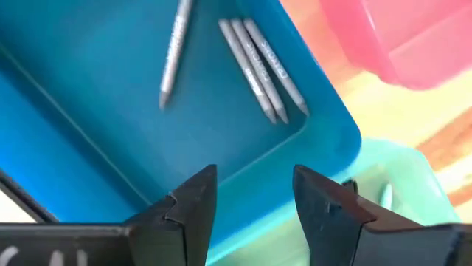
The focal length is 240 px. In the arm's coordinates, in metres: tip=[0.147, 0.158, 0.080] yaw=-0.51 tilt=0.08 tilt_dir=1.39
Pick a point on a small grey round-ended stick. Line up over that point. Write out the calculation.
Small grey round-ended stick: at (225, 26)
Where the gripper would land: (253, 127)
Gap right in the picture ≈ -0.022 m
Gap up in the picture ≈ 0.078 m
Picture right, in the arm's axes = (cos(yaw), sin(yaw)) = (cos(-0.51), sin(-0.51)) = (0.873, -0.488)
Picture up, in the arm's axes = (-sin(yaw), cos(yaw)) = (0.488, 0.873)
Move = gap right * picture right + gap up * picture up = -0.022 * (0.873, -0.488) + 0.078 * (0.488, 0.873) = (0.019, 0.079) m
Target = tip + move = (0.147, 0.158) + (0.019, 0.079) = (0.166, 0.237) m
Distance to move = sqrt(0.019^2 + 0.079^2) = 0.081 m
Already lined up (within 0.02 m)? 0.081 >= 0.02, so no
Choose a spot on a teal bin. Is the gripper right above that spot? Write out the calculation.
Teal bin: at (99, 152)
Where the gripper would land: (253, 127)
Gap right in the picture ≈ -0.135 m
Gap up in the picture ≈ -0.023 m
Picture right, in the arm's axes = (cos(yaw), sin(yaw)) = (cos(-0.51), sin(-0.51)) = (0.873, -0.488)
Picture up, in the arm's axes = (-sin(yaw), cos(yaw)) = (0.488, 0.873)
Move = gap right * picture right + gap up * picture up = -0.135 * (0.873, -0.488) + (-0.023) * (0.488, 0.873) = (-0.129, 0.046) m
Target = tip + move = (0.147, 0.158) + (-0.129, 0.046) = (0.018, 0.204) m
Distance to move = sqrt((-0.129)^2 + 0.046^2) = 0.137 m
Lined up (within 0.02 m)? 0.137 >= 0.02, so no
